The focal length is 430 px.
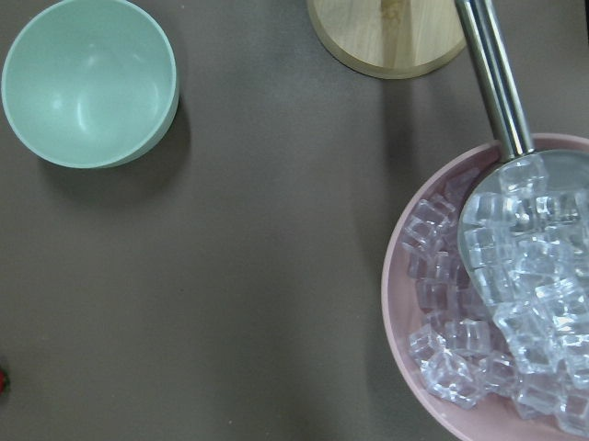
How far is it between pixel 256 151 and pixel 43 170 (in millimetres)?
188

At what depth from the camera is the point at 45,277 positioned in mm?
364

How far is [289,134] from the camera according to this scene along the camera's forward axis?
14.39 inches

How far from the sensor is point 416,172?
35.8cm

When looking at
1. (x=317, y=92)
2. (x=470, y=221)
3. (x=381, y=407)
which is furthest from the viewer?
(x=317, y=92)

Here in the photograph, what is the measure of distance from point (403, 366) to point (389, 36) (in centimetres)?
26.5

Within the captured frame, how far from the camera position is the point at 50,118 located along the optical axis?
347 millimetres

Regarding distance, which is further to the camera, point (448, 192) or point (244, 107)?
point (244, 107)

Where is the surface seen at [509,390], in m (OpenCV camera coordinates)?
(0.144, 0.116, 0.286)

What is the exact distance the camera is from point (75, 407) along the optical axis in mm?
354

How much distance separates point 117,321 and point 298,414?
170 mm

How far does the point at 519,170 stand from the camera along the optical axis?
25.6 centimetres

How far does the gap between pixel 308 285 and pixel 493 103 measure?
19.5 centimetres

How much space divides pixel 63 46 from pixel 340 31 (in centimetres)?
23.0

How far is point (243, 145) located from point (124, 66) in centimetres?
12.4

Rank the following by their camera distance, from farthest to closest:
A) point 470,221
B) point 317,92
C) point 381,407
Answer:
point 317,92 → point 381,407 → point 470,221

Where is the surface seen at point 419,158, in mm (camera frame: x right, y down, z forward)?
(104, -51, 359)

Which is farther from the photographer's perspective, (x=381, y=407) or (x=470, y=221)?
(x=381, y=407)

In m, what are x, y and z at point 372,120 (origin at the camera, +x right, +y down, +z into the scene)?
(0.065, -0.084, 0.364)

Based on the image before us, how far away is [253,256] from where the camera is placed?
0.358 metres

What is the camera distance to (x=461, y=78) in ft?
1.193

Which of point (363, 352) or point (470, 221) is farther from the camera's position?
point (363, 352)

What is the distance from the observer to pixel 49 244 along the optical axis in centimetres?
36.7
